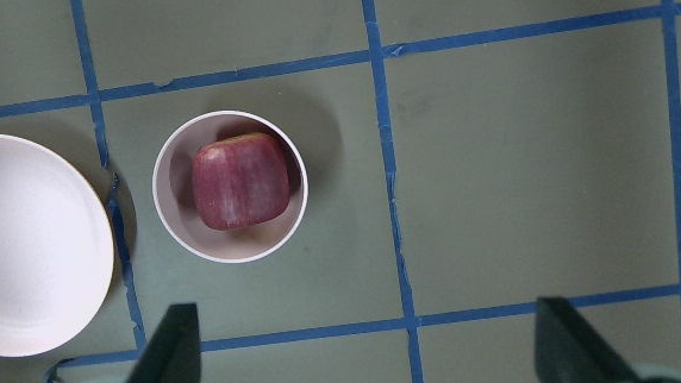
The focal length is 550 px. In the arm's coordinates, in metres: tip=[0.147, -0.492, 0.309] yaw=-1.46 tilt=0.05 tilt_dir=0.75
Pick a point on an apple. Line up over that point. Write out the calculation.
Apple: at (239, 171)
Where the gripper would land: (351, 160)
Offset right in the picture: about -0.083 m
Offset up in the picture: about 0.002 m
Picture right, in the arm's axes = (cos(yaw), sin(yaw)) = (cos(-1.46), sin(-1.46)) = (0.111, -0.994)
Picture up, in the arm's axes = (-sin(yaw), cos(yaw)) = (0.994, 0.111)
Move = offset right * picture right + offset up * picture up = -0.083 * (0.111, -0.994) + 0.002 * (0.994, 0.111) = (-0.007, 0.083) m
Goal = tip + move = (0.147, -0.492) + (-0.007, 0.083) = (0.140, -0.409) m
Distance to move = sqrt((-0.007)^2 + 0.083^2) = 0.083 m
Lined up before moving (within 0.02 m)? 0.083 >= 0.02, so no
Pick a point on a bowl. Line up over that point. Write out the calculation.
Bowl: at (252, 243)
Where the gripper would land: (351, 160)
Offset right in the picture: about -0.080 m
Offset up in the picture: about -0.061 m
Picture right, in the arm's axes = (cos(yaw), sin(yaw)) = (cos(-1.46), sin(-1.46)) = (0.111, -0.994)
Picture up, in the arm's axes = (-sin(yaw), cos(yaw)) = (0.994, 0.111)
Move = offset right * picture right + offset up * picture up = -0.080 * (0.111, -0.994) + (-0.061) * (0.994, 0.111) = (-0.070, 0.073) m
Goal = tip + move = (0.147, -0.492) + (-0.070, 0.073) = (0.077, -0.419) m
Distance to move = sqrt((-0.070)^2 + 0.073^2) = 0.101 m
Lined up before moving (within 0.02 m)? 0.101 >= 0.02, so no
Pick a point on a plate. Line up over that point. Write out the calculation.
Plate: at (25, 231)
Where the gripper would land: (351, 160)
Offset right in the picture: about -0.287 m
Offset up in the picture: about -0.058 m
Picture right, in the arm's axes = (cos(yaw), sin(yaw)) = (cos(-1.46), sin(-1.46)) = (0.111, -0.994)
Picture up, in the arm's axes = (-sin(yaw), cos(yaw)) = (0.994, 0.111)
Move = offset right * picture right + offset up * picture up = -0.287 * (0.111, -0.994) + (-0.058) * (0.994, 0.111) = (-0.090, 0.279) m
Goal = tip + move = (0.147, -0.492) + (-0.090, 0.279) = (0.057, -0.213) m
Distance to move = sqrt((-0.090)^2 + 0.279^2) = 0.293 m
Lined up before moving (within 0.02 m)? 0.293 >= 0.02, so no
